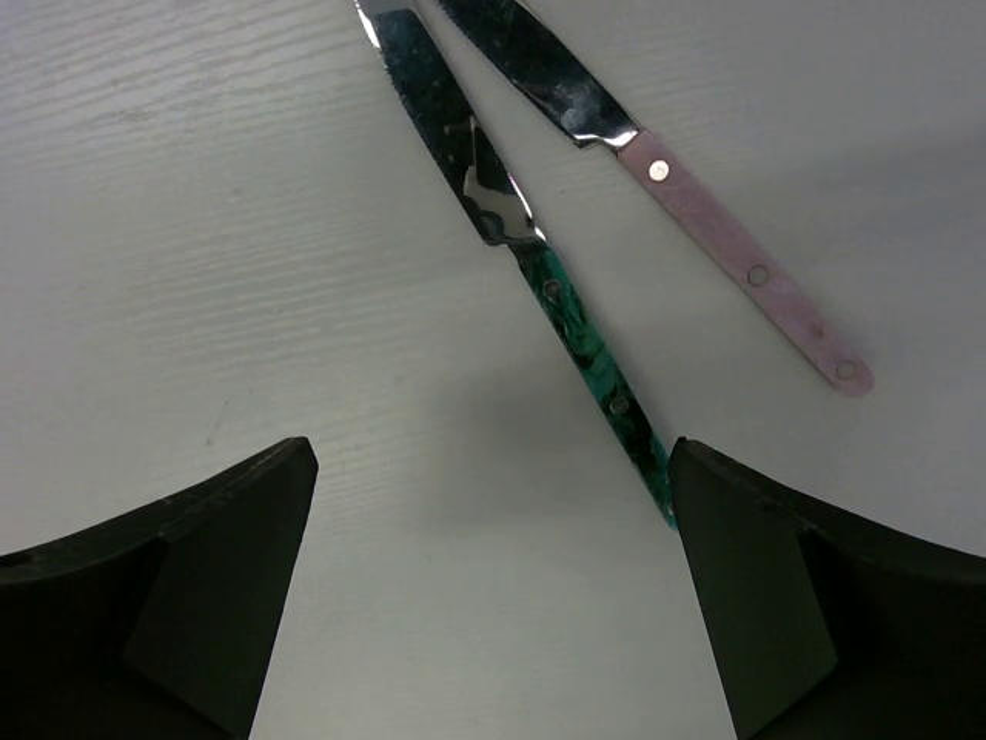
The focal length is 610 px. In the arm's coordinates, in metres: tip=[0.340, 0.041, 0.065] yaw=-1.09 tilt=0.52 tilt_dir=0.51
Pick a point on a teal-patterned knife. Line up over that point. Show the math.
Teal-patterned knife: pixel (593, 347)
Spot straight below the gripper: (493, 369)
Gap right in the image ≈ 0.033 m
Gap up in the image ≈ 0.010 m
Image right, in the arm's axes = (cos(yaw), sin(yaw)) = (cos(-1.09), sin(-1.09)) = (0.462, -0.887)
Image up, in the arm's axes = (-sin(yaw), cos(yaw)) = (0.887, 0.462)
Move = gap right × image right + gap up × image up = 0.033 × (0.462, -0.887) + 0.010 × (0.887, 0.462) = (0.024, -0.025) m
Target = tip + move = (0.340, 0.041) + (0.024, -0.025) = (0.364, 0.016) m
Length of the move = √(0.024² + (-0.025)²) = 0.035 m
Lined up before moving (within 0.02 m)? 0.035 ≥ 0.02, so no
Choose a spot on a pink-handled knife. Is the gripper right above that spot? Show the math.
Pink-handled knife: pixel (740, 255)
Spot straight below the gripper: (493, 369)
Gap right in the image ≈ 0.077 m
Gap up in the image ≈ 0.040 m
Image right, in the arm's axes = (cos(yaw), sin(yaw)) = (cos(-1.09), sin(-1.09)) = (0.462, -0.887)
Image up, in the arm's axes = (-sin(yaw), cos(yaw)) = (0.887, 0.462)
Move = gap right × image right + gap up × image up = 0.077 × (0.462, -0.887) + 0.040 × (0.887, 0.462) = (0.071, -0.050) m
Target = tip + move = (0.340, 0.041) + (0.071, -0.050) = (0.411, -0.009) m
Length of the move = √(0.071² + (-0.050)²) = 0.087 m
Lined up (within 0.02 m)? 0.087 ≥ 0.02, so no
